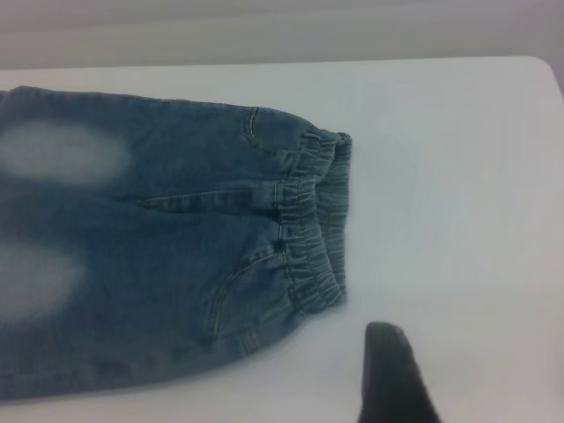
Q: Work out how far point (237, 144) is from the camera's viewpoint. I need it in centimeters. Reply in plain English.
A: The distance between the lens and point (237, 144) is 58.8 cm.
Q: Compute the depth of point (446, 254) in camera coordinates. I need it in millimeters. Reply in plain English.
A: The camera sees point (446, 254) at a depth of 479 mm.
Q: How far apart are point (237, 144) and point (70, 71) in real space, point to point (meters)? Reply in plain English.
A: From point (237, 144) to point (70, 71) it is 0.314 m.
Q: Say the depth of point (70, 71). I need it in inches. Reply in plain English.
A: Relative to the camera, point (70, 71) sits at a depth of 29.5 in.
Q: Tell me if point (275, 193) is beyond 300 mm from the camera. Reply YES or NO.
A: YES
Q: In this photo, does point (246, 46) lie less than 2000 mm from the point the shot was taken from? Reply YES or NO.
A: YES
